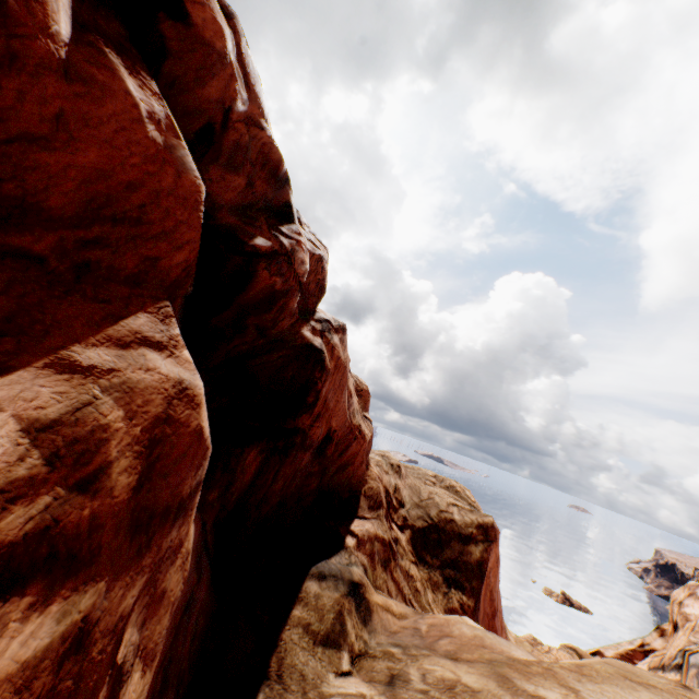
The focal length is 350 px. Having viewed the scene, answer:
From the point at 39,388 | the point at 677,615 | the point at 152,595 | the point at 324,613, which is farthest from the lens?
the point at 677,615

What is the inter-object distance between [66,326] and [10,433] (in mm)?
1219

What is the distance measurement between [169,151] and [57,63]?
131 cm

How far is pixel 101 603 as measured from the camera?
2949 millimetres

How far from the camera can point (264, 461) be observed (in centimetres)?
835

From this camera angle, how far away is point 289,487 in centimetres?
1012

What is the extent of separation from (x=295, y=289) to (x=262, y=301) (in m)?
1.09

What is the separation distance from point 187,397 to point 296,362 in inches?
173

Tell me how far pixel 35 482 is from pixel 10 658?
1.04 m

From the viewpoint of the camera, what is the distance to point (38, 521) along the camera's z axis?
2520mm

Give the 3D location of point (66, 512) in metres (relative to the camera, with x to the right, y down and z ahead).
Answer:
(-2.20, 1.27, 2.71)

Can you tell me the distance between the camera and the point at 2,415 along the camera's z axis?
99.1 inches

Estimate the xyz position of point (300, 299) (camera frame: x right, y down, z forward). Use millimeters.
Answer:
(-1395, -1426, 10031)

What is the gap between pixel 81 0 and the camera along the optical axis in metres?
3.28

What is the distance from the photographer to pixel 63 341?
10.7 ft

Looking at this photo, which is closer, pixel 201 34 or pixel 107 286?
pixel 107 286

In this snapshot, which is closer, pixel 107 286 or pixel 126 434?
pixel 126 434

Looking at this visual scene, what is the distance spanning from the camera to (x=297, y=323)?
9.00 m

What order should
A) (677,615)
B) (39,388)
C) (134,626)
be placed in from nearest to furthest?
(39,388) < (134,626) < (677,615)

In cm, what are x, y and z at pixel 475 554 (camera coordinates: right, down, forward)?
(510, 829, 1414)

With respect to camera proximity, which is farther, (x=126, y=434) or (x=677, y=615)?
(x=677, y=615)

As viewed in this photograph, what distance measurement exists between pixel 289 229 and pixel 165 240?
4.89 metres

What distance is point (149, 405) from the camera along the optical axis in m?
3.71
